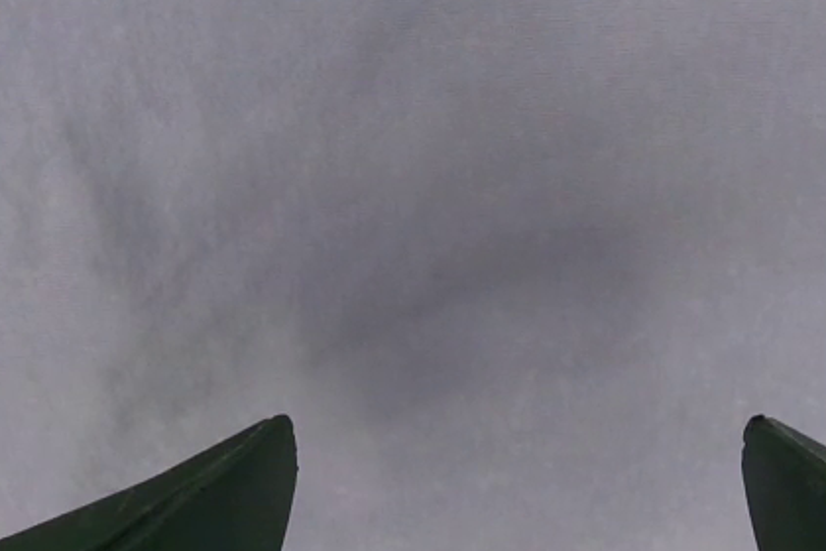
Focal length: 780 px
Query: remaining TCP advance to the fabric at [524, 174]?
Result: 2.2 inches.
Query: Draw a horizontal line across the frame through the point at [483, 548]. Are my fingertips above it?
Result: Yes.
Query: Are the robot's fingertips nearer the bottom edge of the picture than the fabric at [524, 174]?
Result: Yes.
